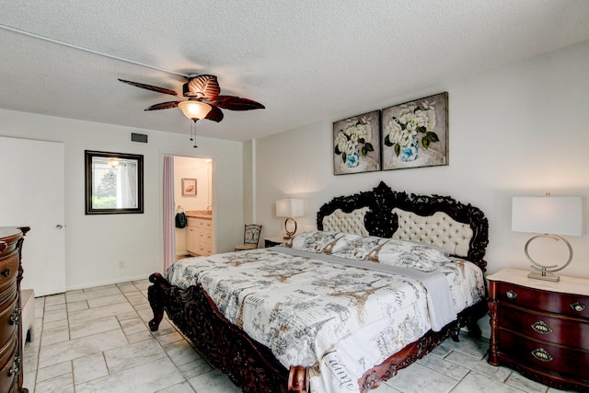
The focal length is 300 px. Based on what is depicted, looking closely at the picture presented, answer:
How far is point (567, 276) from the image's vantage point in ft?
7.75

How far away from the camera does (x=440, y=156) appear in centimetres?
312

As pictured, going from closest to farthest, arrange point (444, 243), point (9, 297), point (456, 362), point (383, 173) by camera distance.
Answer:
1. point (9, 297)
2. point (456, 362)
3. point (444, 243)
4. point (383, 173)

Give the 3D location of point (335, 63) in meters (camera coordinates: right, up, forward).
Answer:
(0.36, 1.15, 2.62)

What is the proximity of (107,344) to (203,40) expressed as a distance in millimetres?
2753

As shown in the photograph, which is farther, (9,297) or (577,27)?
(577,27)

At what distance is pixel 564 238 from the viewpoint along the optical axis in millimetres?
2375

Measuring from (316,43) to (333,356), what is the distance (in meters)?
2.10

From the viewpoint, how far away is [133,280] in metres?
4.86

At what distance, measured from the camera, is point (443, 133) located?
10.1 feet

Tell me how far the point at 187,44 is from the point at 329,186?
2657 mm

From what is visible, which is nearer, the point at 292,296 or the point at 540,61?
the point at 292,296

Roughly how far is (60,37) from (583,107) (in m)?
3.91

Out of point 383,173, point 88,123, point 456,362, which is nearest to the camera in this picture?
point 456,362

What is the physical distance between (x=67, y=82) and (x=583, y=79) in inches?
177

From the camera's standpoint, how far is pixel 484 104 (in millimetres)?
2834

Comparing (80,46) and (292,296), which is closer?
(292,296)

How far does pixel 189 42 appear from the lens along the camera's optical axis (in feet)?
7.29

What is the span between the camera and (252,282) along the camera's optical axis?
2256 millimetres

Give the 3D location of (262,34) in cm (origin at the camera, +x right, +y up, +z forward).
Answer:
(-23, 115, 214)

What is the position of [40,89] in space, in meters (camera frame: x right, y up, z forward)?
(-2.65, 1.12, 3.15)

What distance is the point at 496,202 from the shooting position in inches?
109

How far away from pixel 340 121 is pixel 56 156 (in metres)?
3.92
